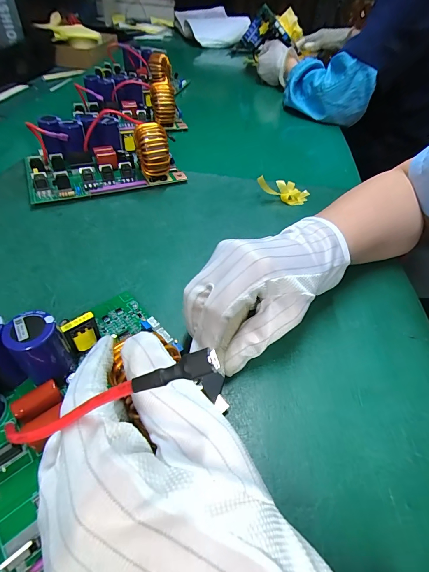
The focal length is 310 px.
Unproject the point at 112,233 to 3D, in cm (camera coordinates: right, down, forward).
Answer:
(-11.3, -5.8, 34.8)

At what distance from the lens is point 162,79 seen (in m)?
0.673

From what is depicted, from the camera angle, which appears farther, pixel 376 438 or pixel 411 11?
pixel 411 11

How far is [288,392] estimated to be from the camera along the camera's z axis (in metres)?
0.233

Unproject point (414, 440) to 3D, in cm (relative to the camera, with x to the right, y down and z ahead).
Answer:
(13.5, 10.4, 21.1)

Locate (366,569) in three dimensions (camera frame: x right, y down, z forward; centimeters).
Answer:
(7.9, 14.9, 16.4)

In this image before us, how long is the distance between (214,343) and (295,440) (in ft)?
0.277

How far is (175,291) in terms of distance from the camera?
0.296m

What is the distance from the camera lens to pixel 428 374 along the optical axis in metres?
0.246

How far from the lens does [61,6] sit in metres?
1.028

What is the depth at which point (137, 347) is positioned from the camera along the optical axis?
0.153 metres

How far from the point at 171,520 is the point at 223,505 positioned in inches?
0.70

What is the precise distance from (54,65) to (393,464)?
990mm

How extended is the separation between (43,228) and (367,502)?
0.378 metres

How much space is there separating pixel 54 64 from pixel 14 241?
67.2cm

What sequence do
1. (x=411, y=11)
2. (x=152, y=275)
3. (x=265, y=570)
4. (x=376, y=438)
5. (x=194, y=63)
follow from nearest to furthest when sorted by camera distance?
1. (x=265, y=570)
2. (x=376, y=438)
3. (x=152, y=275)
4. (x=411, y=11)
5. (x=194, y=63)

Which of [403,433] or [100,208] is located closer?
[403,433]

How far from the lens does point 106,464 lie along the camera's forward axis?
0.107 metres

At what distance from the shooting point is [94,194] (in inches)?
15.40

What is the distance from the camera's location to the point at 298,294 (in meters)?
0.219

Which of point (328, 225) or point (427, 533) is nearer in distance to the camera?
point (427, 533)

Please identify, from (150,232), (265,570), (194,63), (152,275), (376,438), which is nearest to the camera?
(265,570)

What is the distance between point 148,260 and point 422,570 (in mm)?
295
